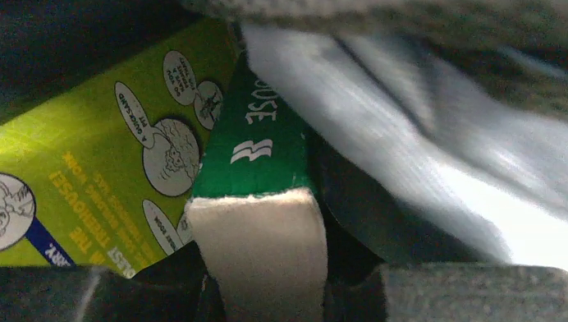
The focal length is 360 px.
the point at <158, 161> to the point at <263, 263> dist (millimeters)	98
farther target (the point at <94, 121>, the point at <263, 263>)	point at <94, 121>
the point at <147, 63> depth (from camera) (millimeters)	149
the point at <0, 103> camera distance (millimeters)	108
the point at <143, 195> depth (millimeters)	144
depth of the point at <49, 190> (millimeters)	112
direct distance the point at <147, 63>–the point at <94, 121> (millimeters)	36
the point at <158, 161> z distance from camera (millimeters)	151
